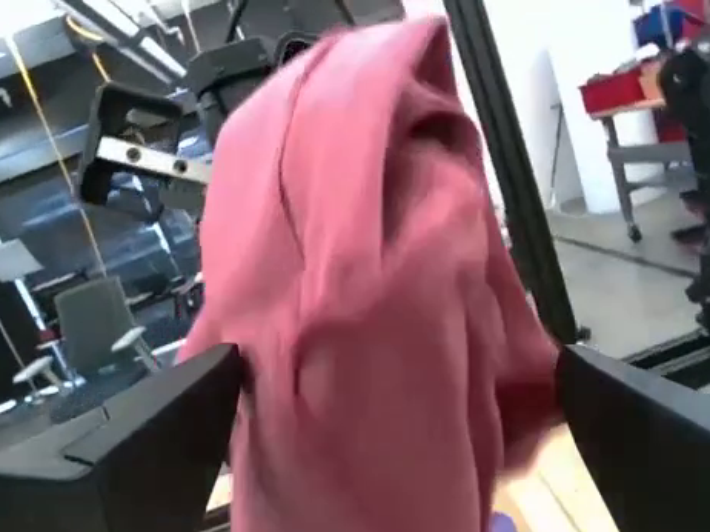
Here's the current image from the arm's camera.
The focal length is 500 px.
Say how the jaws should travel, in their own frame, to arrive at the pink garment near (364, 292). Measure in inches.

Go 0.3 inches left, 0.9 inches up and 0.5 inches back.

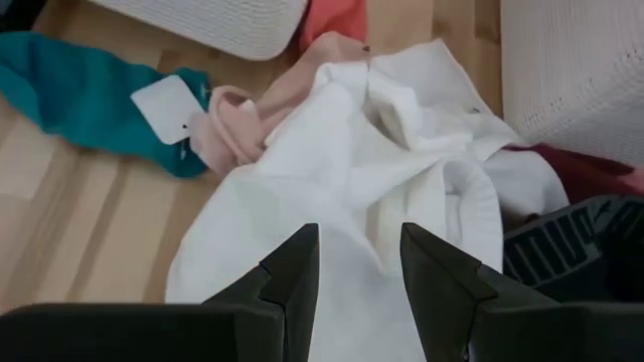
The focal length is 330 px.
Say how the jaws should travel, in their own frame, to arrive at the pink garment near (231, 131). Measure in inches.

Go 2.7 inches left, 0.6 inches up and 3.9 inches forward.

